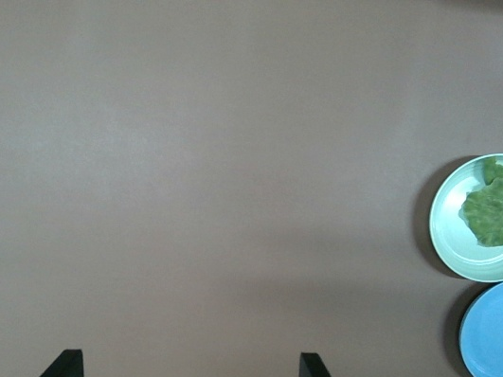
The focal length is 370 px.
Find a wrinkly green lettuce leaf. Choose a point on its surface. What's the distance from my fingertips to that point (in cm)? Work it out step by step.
Where the fingertips would meet: at (192, 370), depth ≈ 16.4 cm
Wrinkly green lettuce leaf: at (489, 207), depth ≈ 56.3 cm
Forward = object depth − fingertip depth = 56.3 − 16.4 = 39.9 cm
Right of the fingertips ≈ 43.5 cm
Down from the fingertips ≈ -9.9 cm
Distance = √(forward² + right² + down²) = √(39.9² + 43.5² + (-9.9)²) = 59.9 cm
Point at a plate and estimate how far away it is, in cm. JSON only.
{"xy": [487, 340], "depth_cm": 59.7}
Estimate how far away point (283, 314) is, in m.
0.605
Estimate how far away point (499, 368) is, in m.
0.601
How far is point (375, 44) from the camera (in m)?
0.560
